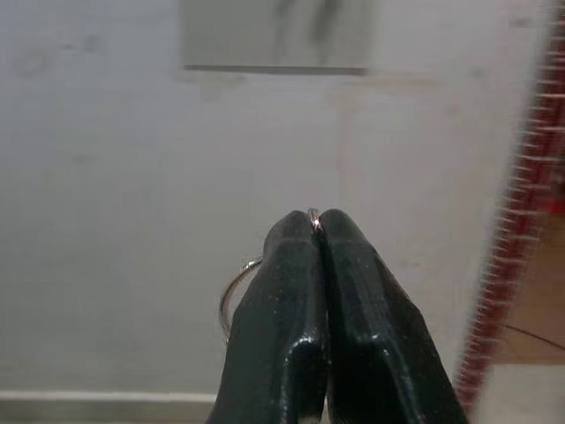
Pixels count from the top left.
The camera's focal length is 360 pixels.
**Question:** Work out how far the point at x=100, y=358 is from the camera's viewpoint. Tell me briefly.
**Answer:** Roughly 817 mm from the viewpoint.

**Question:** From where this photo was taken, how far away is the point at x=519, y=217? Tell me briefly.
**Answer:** About 661 mm.

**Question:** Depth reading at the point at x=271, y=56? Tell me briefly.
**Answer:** The depth is 567 mm.

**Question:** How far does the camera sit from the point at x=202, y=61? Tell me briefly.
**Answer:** I'd say 571 mm.

